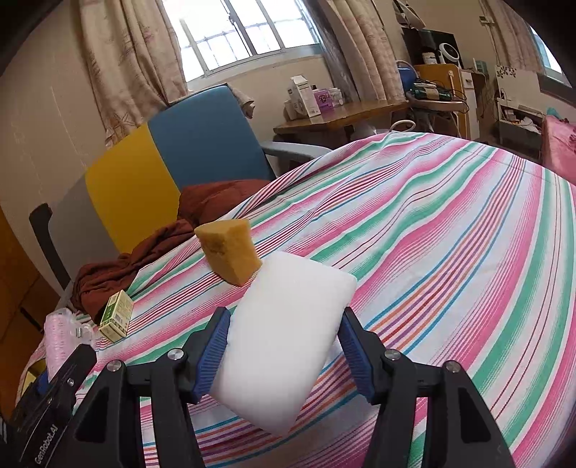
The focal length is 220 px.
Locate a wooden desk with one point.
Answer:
(342,112)

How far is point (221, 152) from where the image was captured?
792 mm

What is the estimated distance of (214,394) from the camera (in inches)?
3.59

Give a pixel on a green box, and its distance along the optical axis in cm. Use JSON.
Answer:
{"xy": [117, 315], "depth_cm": 22.4}

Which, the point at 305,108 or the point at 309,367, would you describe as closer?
the point at 309,367

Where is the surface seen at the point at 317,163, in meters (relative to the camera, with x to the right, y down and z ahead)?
(0.062, -0.155, 0.368)

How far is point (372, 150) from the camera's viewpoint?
1.218ft

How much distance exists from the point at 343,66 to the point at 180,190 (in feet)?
3.947

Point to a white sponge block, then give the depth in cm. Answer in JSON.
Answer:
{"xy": [284, 335], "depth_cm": 10.3}

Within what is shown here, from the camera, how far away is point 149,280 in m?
0.293

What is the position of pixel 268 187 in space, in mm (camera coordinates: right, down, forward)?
(-24, -106, 351)

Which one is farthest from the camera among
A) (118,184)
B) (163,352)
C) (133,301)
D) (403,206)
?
(118,184)

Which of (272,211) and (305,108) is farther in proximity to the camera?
(305,108)

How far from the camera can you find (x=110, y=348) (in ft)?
0.683

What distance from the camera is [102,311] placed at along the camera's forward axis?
0.266 m

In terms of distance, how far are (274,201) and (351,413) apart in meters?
0.305

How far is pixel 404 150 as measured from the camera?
333mm

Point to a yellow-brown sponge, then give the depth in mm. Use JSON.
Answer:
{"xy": [230, 252], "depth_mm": 210}

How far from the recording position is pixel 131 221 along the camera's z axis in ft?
2.471

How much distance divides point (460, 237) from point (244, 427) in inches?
9.10

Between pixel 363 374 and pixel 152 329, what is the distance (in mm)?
240
